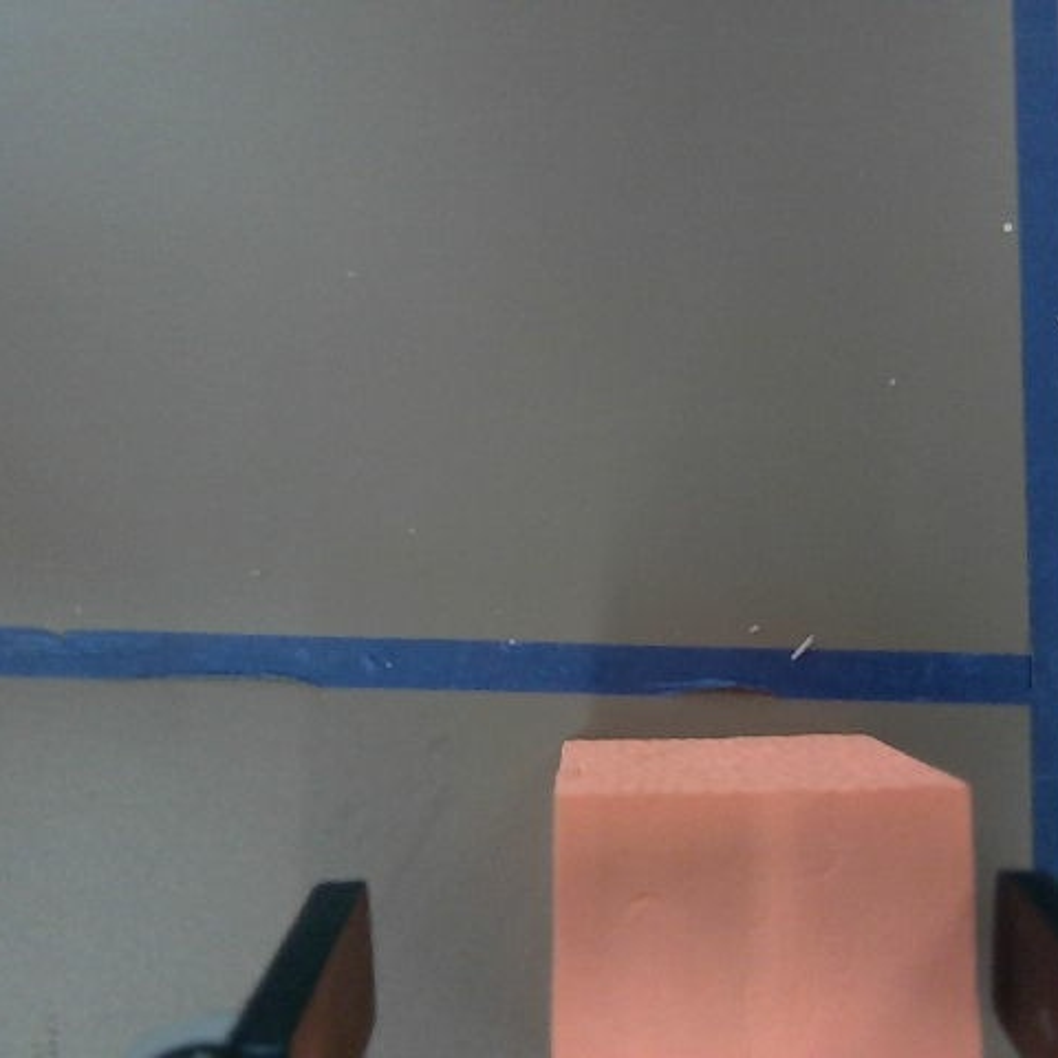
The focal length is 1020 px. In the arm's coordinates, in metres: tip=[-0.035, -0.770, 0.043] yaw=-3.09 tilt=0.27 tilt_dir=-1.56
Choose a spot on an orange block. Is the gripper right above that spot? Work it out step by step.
Orange block: pixel (763, 893)
Spot straight below the gripper: (676, 901)
Error right in the picture: about 0.009 m
Error up in the picture: about 0.006 m
Picture right, in the arm's axes = (cos(yaw), sin(yaw)) = (cos(-3.09), sin(-3.09)) = (-0.999, -0.052)
Picture up, in the arm's axes = (-sin(yaw), cos(yaw)) = (0.052, -0.999)
Move = error right * picture right + error up * picture up = 0.009 * (-0.999, -0.052) + 0.006 * (0.052, -0.999) = (-0.009, -0.006) m
Target = tip + move = (-0.035, -0.770) + (-0.009, -0.006) = (-0.044, -0.776) m
Length of the move = sqrt((-0.009)^2 + (-0.006)^2) = 0.011 m
Lined up (within 0.02 m)? 0.011 < 0.02, so yes
